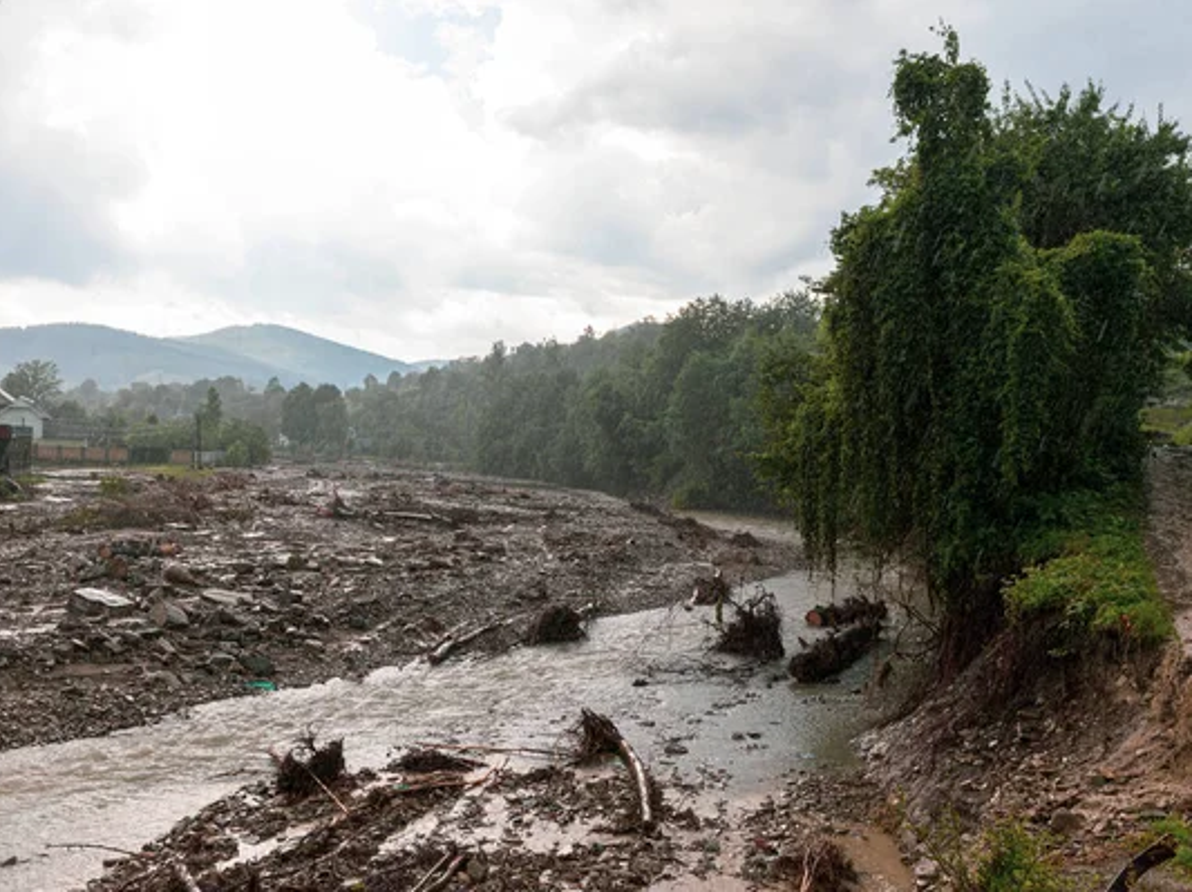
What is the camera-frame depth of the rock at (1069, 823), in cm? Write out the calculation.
Edge pixels: (1048, 822), (1085, 822)
Physical span across the line of sight ~ 34.1 cm
Span in the image = 1085 - 1048 = 37 px
Focal length ~ 850 px
Distance = focal length * physical span / span in the image = 850 * 34.1 / 37 = 783.4 cm
